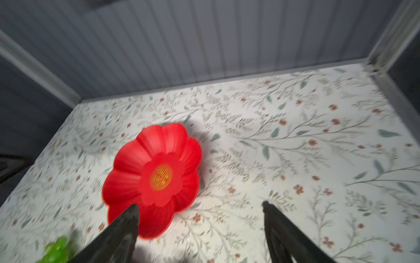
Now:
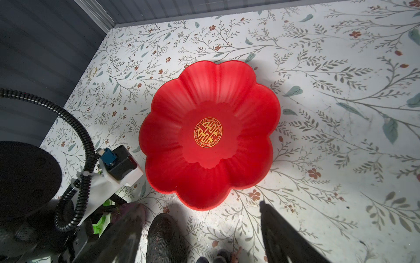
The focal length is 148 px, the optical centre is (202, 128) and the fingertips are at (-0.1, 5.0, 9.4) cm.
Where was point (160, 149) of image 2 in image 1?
[122, 200]
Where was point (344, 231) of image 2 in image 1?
[251, 225]
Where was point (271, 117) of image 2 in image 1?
[198, 157]
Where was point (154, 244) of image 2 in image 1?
out of view
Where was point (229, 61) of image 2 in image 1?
[170, 124]
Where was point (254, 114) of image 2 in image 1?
[190, 157]
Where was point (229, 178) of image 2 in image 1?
[175, 207]
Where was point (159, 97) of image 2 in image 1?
[121, 156]
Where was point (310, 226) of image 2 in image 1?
[233, 228]
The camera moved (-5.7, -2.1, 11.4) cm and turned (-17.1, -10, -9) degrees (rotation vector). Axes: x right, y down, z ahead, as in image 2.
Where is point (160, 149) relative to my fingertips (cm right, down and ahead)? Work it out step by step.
In image 1: (122, 200)
Lens distortion: small, but non-square pixels can throw off triangulation
Depth ≈ 29.3 cm
Right of the camera ≈ -8.5 cm
Down from the camera ≈ 4.0 cm
Offset = (right, down, depth) − fingertips = (-8.5, 4.0, 29.3) − (-0.1, 5.0, 9.4) = (-8.4, -1.0, 19.9) cm
Between the fingers? no
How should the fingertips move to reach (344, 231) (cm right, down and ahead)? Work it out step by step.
In image 1: (251, 225)
Lens distortion: small
Without the rotation = (251, 225) rotated by (17.1, 10, 9) degrees = (261, 182)
Disparity in x = 261 − 344 = -83 px
Pixels from centre = 261 − 202 = 59 px
Depth = (focal length × move right − pixels from centre × move ahead) / disparity = (148 × (-5.7) − 59 × 11.4) / (-83) = (-843.6 − 672.6) / (-83) = -1516.2 / (-83) = 18.3 cm
Right of the camera ≈ 17.6 cm
Down from the camera ≈ 12.1 cm
Offset = (right, down, depth) − fingertips = (17.6, 12.1, 18.3) − (-0.1, 5.0, 9.4) = (17.7, 7.1, 8.9) cm
Between the fingers? no
